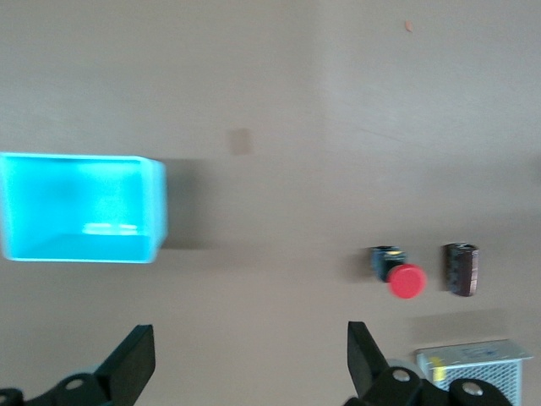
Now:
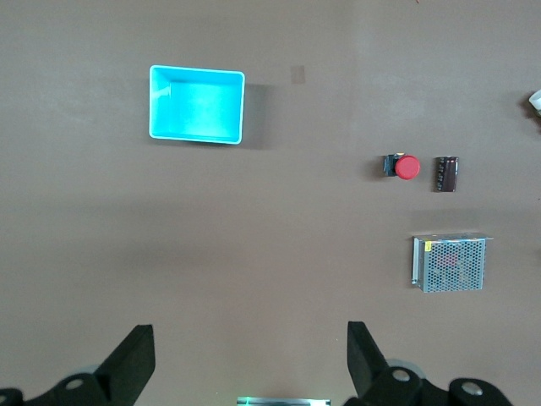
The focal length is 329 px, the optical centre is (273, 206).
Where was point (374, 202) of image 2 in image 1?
[361, 310]
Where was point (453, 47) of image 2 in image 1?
[463, 92]
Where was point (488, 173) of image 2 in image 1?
[518, 262]
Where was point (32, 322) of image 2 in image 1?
out of view
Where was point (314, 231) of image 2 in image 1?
[280, 352]
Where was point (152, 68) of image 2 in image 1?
[4, 157]
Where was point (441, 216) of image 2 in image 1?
[455, 321]
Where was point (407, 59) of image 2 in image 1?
[398, 112]
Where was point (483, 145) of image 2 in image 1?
[511, 225]
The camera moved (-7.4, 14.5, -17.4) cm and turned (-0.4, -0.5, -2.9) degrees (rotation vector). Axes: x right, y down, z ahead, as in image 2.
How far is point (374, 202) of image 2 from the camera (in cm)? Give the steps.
Same point in image 1: (361, 310)
Lens distortion: small
With the camera's turn undone = (361, 310) rotated by (0.4, 0.5, 2.9) degrees = (359, 312)
Shift in y = 312 - 202 = 110 px
Pixels from centre = 312 - 206 = 106 px
Depth = (focal length * move down - pixels from centre * move ahead) / shift = (329 * 14.5 - 106 * (-17.4)) / 110 = (4770.5 - (-1844.4)) / 110 = 6614.9 / 110 = 60.1 cm
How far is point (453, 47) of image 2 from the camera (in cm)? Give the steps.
Same point in image 1: (463, 92)
Lens distortion: small
With the camera's turn undone = (463, 92) rotated by (0.4, 0.5, 2.9) degrees = (473, 99)
Shift in y = 99 - 47 = 52 px
Pixels from centre = 99 - 206 = -107 px
Depth = (focal length * move down - pixels from centre * move ahead) / shift = (329 * 14.5 - (-107) * (-17.4)) / 52 = (4770.5 - 1861.8) / 52 = 2908.7 / 52 = 55.9 cm
